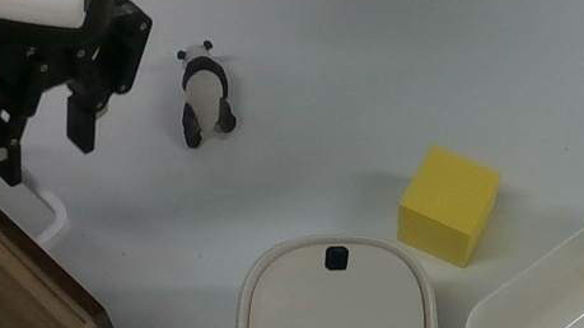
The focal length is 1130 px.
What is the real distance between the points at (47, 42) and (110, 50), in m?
0.098
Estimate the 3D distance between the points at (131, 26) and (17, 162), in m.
0.111
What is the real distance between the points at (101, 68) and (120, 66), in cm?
2.1
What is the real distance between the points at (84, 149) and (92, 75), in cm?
7.4
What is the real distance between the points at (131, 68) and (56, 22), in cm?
17.4
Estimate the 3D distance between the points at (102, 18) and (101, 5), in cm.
1.2
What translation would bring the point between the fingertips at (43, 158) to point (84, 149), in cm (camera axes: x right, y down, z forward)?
2.4, -0.6, 0.8
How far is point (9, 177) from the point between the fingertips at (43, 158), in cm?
3.1
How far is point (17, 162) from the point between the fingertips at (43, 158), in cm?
3.6
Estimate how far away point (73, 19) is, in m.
0.551
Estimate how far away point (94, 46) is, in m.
0.687
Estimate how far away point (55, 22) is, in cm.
55.1
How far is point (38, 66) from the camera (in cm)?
65.3
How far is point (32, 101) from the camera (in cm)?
67.1
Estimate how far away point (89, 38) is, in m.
0.638
